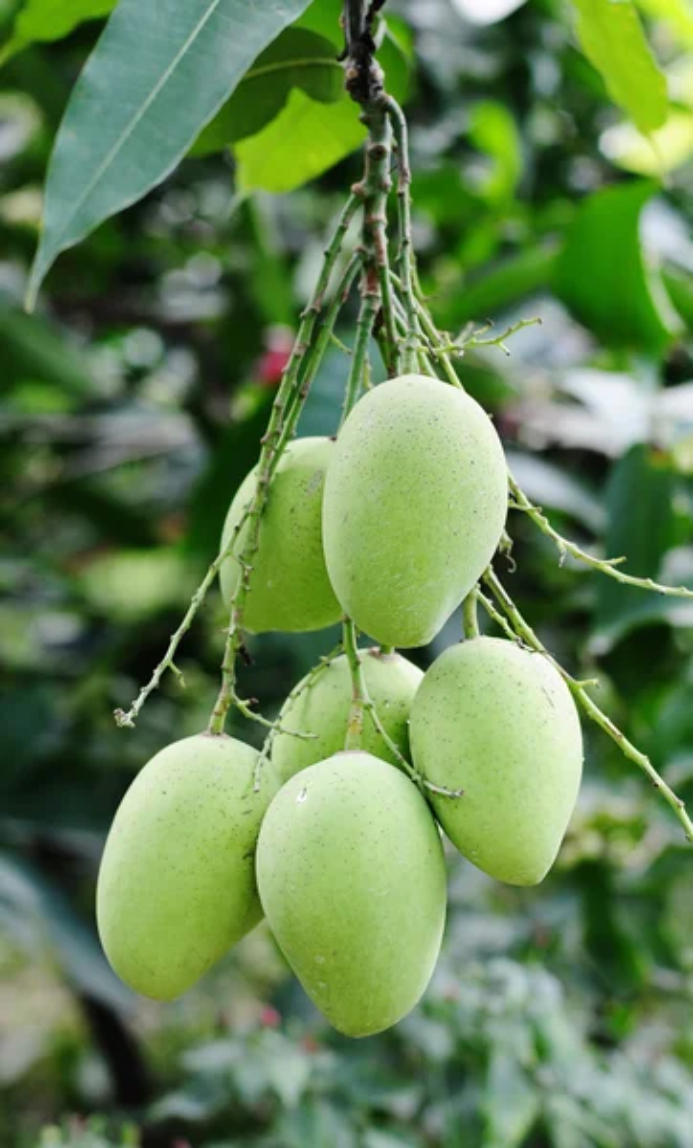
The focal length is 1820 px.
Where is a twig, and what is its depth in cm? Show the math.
Position in the image: (257, 502)
Edges: (131, 724), (357, 196)
Span in the image = √((357 − 131)² + (724 − 196)²) = 574 px
Actual span ≈ 22.3 cm
Distance from the camera = focal length × actual span ÷ span in the image = 1820 × 22.3 ÷ 574 = 70.7 cm
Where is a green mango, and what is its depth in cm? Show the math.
Position in the image: (355, 888)
Edges: (335, 754), (374, 1032)
Span in the image = √((374 − 335)² + (1032 − 754)²) = 281 px
Actual span ≈ 10.0 cm
Distance from the camera = focal length × actual span ÷ span in the image = 1820 × 10.0 ÷ 281 = 64.8 cm
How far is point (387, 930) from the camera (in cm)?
64.5
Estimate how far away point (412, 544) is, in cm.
64.6
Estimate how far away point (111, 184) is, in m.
0.639
